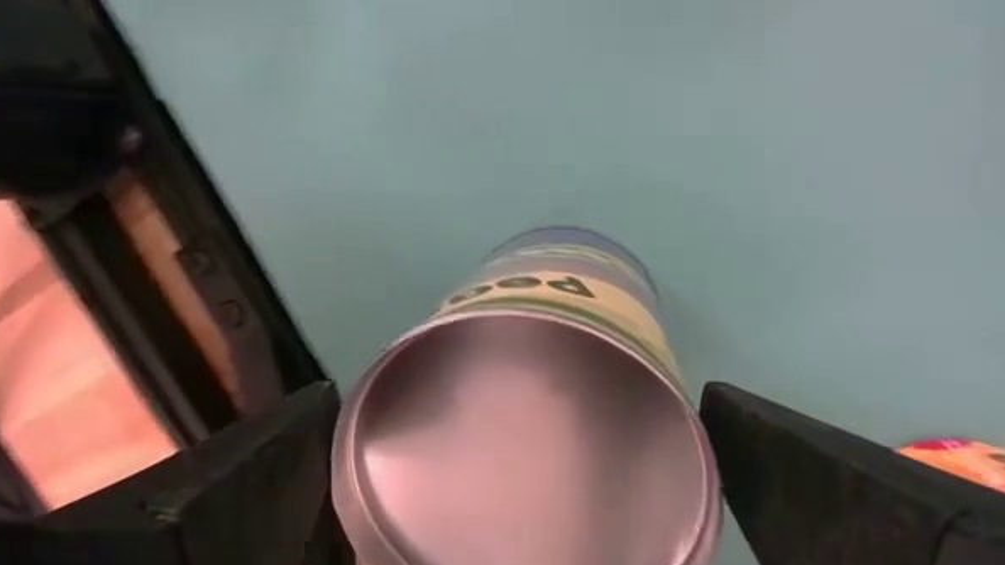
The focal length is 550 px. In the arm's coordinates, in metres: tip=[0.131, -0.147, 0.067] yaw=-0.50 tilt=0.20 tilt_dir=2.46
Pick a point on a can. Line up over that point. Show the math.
Can: pixel (528, 449)
Where the gripper would land: (522, 405)
Gap right in the image ~ 0.004 m
Gap up in the image ~ 0.002 m
Image right, in the arm's axes = (cos(yaw), sin(yaw)) = (cos(-0.50), sin(-0.50)) = (0.878, -0.479)
Image up, in the arm's axes = (-sin(yaw), cos(yaw)) = (0.479, 0.878)
Move = gap right * image right + gap up * image up = 0.004 * (0.878, -0.479) + 0.002 * (0.479, 0.878) = (0.004, 0.000) m
New position = tip + move = (0.131, -0.147) + (0.004, 0.000) = (0.135, -0.147) m
Distance to move = sqrt(0.004**2 + 0.000**2) = 0.004 m
Lined up before moving (within 0.02 m)? 0.004 < 0.02, so yes
